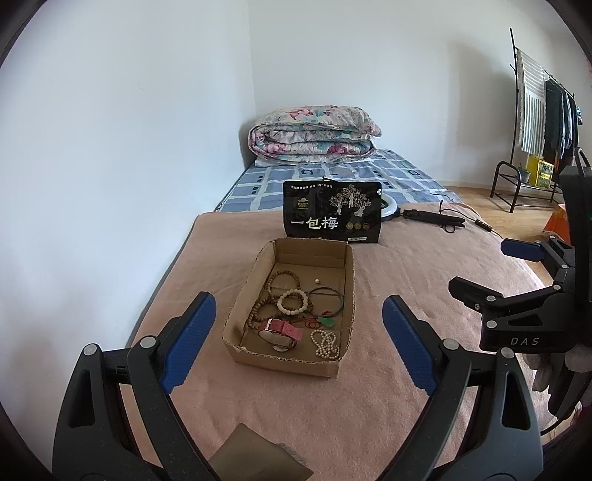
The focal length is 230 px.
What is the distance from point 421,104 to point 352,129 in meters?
0.885

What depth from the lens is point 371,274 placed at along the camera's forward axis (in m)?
0.453

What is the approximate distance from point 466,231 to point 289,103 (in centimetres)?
143.9

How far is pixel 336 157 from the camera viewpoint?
1.235 m

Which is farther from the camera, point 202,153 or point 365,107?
point 365,107

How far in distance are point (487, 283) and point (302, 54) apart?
5.635ft

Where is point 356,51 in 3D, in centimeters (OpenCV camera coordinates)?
(44.1, -134.4, 124.2)

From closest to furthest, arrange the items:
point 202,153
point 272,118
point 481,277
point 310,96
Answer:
1. point 481,277
2. point 202,153
3. point 272,118
4. point 310,96

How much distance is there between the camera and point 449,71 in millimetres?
1217

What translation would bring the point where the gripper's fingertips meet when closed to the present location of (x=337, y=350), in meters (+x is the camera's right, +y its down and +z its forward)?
(0.061, 0.140, 0.174)

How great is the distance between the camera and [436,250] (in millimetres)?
500

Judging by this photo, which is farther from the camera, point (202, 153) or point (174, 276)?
point (202, 153)

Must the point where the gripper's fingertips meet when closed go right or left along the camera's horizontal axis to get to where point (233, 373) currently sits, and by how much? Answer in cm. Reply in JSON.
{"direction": "left", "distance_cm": 9.4}

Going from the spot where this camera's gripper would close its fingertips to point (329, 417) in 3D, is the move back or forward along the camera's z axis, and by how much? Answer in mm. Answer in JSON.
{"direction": "forward", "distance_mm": 93}

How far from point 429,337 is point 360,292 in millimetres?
349

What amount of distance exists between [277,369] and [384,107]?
1799 mm

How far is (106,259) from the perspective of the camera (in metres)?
0.303

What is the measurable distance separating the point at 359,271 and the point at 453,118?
188.2 centimetres

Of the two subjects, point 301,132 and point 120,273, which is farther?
point 301,132

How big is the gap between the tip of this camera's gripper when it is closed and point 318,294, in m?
0.297

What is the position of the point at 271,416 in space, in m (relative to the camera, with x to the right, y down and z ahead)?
(-0.033, 0.242, 0.228)

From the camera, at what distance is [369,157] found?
4.503 ft

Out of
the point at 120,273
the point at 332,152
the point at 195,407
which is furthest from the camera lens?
the point at 332,152

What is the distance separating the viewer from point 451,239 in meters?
0.534

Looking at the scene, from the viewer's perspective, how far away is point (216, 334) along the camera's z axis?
0.344m

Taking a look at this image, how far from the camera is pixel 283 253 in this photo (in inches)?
19.24

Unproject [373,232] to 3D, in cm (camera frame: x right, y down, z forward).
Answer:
(18.5, -0.3, 53.3)
